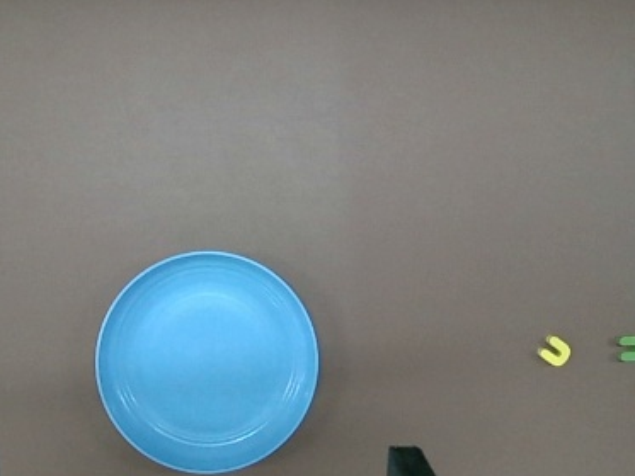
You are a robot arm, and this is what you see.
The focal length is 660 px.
What is the distance between the point at (x=191, y=198) and the point at (x=469, y=328), measured point to point? (Unit: inches) Just the number. -> 11.2
Could you work out the distance between the point at (x=46, y=152) and the point at (x=55, y=198)? (Unit: inches) Just the number. -> 1.7
From where this photo was taken, how far away is the point at (x=55, y=198)? (Unit: inches) Just the number. -> 23.0
How far does the point at (x=46, y=152) lie from the point of view of this shot? (Unit: inches) Just the number. -> 23.0
Need depth of the point at (x=155, y=187) from the camera. (Unit: inches) Just the number. -> 23.5
